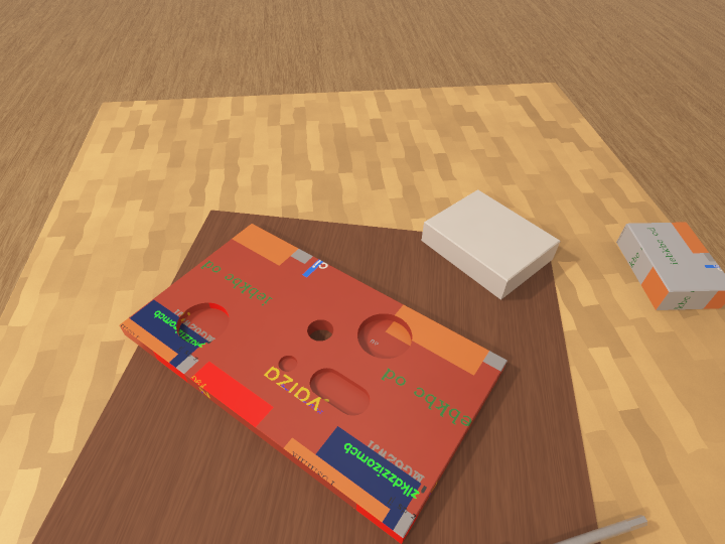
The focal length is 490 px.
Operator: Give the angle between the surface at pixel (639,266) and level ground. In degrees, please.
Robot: 90
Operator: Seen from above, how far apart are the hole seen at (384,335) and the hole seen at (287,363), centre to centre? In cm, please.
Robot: 6.4
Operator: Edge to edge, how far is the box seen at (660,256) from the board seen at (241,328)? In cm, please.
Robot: 12.7
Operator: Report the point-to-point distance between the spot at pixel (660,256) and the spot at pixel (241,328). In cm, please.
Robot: 29.9
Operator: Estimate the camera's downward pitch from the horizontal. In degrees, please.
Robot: 47
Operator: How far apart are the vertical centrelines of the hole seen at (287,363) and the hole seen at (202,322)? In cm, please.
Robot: 6.6
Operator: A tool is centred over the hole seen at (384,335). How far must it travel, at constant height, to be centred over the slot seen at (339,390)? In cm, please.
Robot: 4.9
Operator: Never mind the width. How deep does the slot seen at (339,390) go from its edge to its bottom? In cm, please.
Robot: 0.4
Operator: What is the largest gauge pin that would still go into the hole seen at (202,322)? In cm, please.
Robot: 3.3
